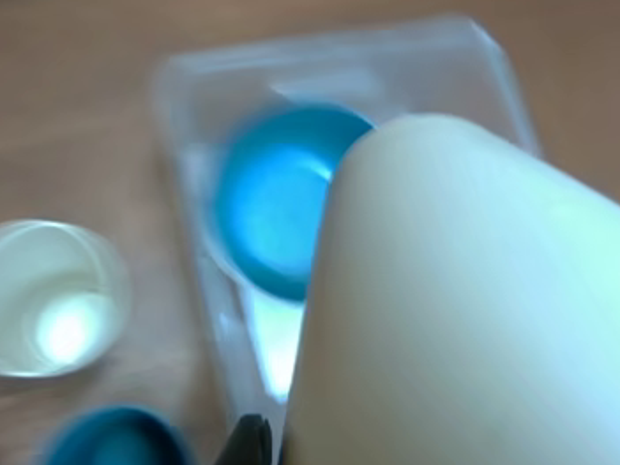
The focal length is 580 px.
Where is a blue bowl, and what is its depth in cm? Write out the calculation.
Location: (292, 144)
Endpoints: (246, 276), (313, 105)
Span in the image = √((313 - 246)² + (276 - 105)²) = 184 px
Physical span ≈ 15.1 cm
Depth = focal length · physical span / span in the image = 580 · 15.1 / 184 = 47.6 cm
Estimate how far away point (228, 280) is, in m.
0.517
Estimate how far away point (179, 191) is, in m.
0.536
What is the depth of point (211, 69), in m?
0.421
